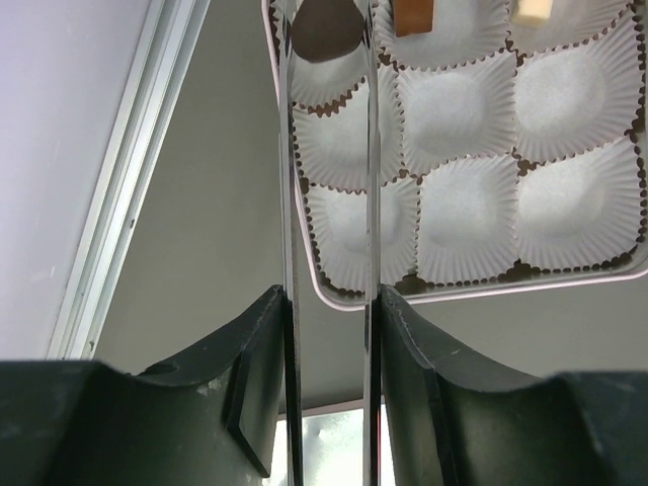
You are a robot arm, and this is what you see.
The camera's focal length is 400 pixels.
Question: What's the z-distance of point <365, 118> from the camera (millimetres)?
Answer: 224

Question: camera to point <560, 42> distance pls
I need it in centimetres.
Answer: 20.0

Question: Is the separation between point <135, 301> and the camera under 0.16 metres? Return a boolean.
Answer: False

